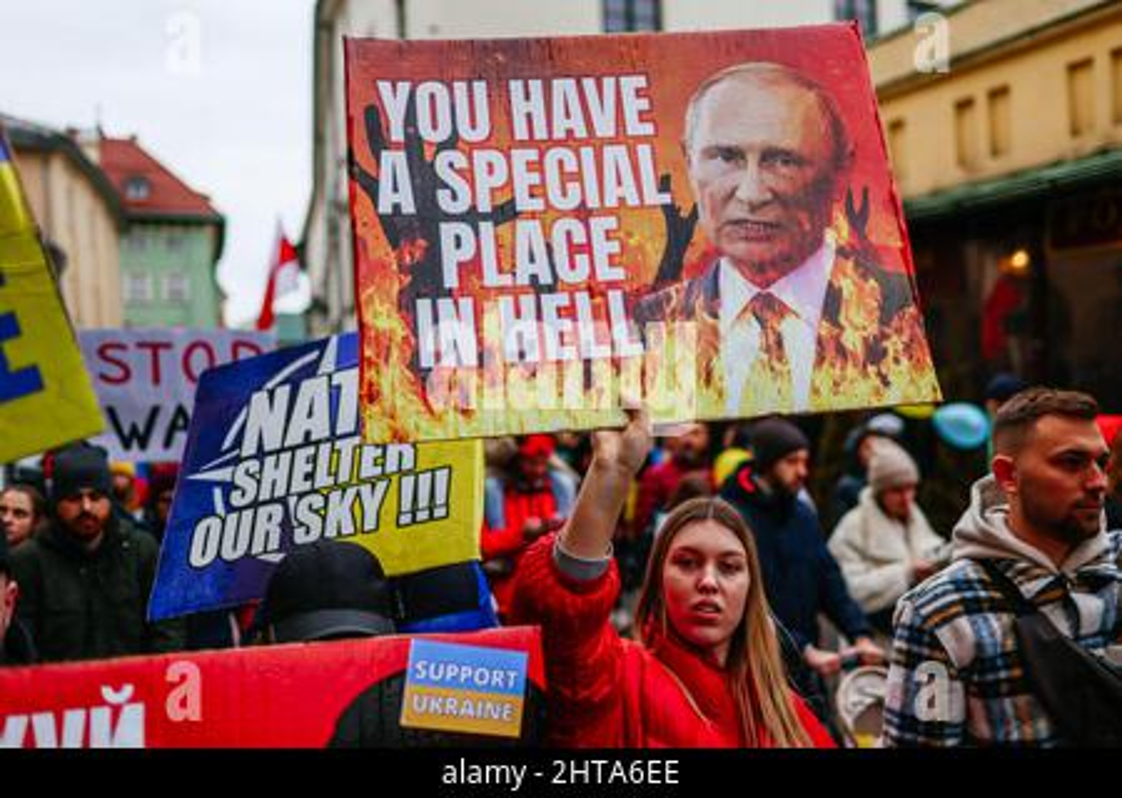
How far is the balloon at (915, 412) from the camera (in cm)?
1353.1
